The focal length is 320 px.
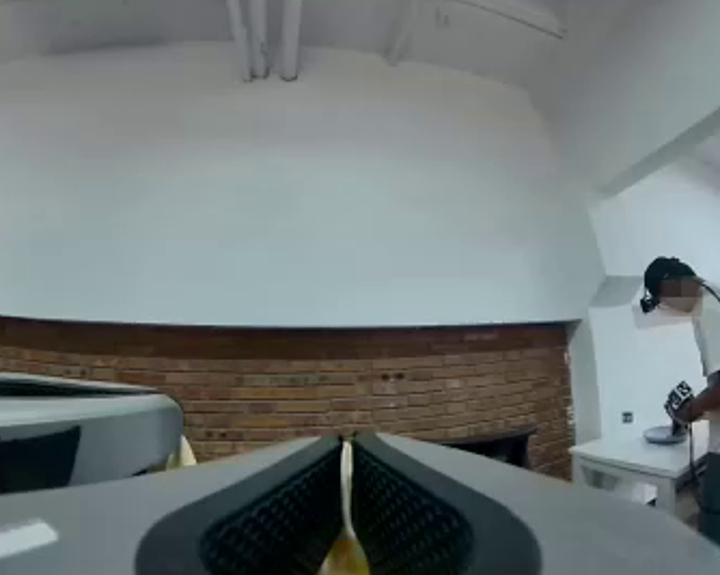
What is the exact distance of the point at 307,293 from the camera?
1.376 meters

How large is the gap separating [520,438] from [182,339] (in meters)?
1.349

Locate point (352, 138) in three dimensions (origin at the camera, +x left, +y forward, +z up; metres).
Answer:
(0.037, 1.597, 0.774)

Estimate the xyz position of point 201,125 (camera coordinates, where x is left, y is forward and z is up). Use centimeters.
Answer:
(79.6, 143.0, 81.1)

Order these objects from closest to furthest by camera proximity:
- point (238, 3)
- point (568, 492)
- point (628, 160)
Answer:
1. point (568, 492)
2. point (238, 3)
3. point (628, 160)

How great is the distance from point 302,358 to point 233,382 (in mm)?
325

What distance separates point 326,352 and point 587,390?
58.74 inches

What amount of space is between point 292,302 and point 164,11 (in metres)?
1.812

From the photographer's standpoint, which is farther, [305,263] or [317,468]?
[305,263]

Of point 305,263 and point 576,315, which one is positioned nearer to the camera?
point 305,263

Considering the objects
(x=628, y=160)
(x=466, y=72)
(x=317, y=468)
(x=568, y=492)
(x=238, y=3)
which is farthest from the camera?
(x=466, y=72)

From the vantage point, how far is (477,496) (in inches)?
2.68

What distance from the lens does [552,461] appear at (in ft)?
5.276

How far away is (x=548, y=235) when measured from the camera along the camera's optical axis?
69.11 inches

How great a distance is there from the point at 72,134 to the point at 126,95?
358mm

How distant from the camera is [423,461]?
0.088m

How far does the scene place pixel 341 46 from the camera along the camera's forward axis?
172.8cm

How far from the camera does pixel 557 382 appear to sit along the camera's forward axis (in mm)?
1714

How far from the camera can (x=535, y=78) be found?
1.944 metres

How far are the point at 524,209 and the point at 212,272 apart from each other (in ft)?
5.562

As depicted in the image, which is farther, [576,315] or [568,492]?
[576,315]

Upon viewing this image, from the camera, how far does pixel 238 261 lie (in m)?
1.338

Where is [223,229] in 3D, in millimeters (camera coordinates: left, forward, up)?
(602, 1351, 254)
